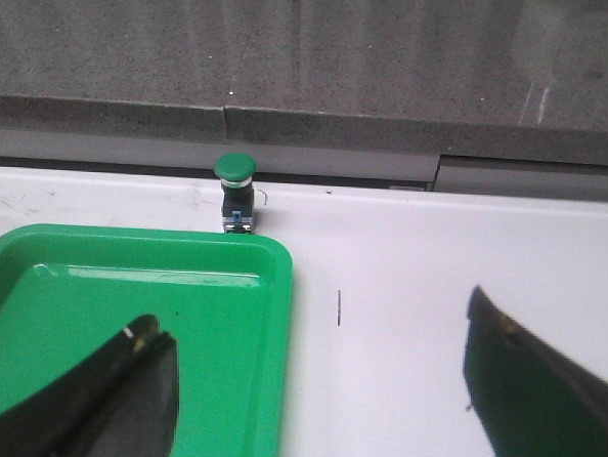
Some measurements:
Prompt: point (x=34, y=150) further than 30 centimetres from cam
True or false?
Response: True

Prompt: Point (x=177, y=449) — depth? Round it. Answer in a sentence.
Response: The distance between the lens and point (x=177, y=449) is 35 centimetres.

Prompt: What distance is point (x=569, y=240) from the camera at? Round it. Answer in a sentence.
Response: Measured from the camera, point (x=569, y=240) is 51 centimetres away.

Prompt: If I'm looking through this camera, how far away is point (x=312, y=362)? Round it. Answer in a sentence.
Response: Seen from the camera, point (x=312, y=362) lies at a depth of 40 centimetres.

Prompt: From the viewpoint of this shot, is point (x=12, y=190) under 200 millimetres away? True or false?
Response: False

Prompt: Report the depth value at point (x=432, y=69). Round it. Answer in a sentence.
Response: The estimated depth of point (x=432, y=69) from the camera is 57 centimetres.

